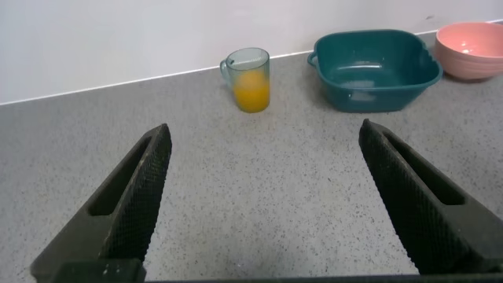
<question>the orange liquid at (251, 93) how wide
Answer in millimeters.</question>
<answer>71 millimeters</answer>
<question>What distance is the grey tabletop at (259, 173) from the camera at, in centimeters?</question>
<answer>42.8 centimeters</answer>
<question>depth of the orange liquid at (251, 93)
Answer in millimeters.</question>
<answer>495 millimeters</answer>
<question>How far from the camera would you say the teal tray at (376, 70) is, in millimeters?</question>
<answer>566 millimeters</answer>
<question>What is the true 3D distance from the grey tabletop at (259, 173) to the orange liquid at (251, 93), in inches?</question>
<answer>6.4 inches</answer>
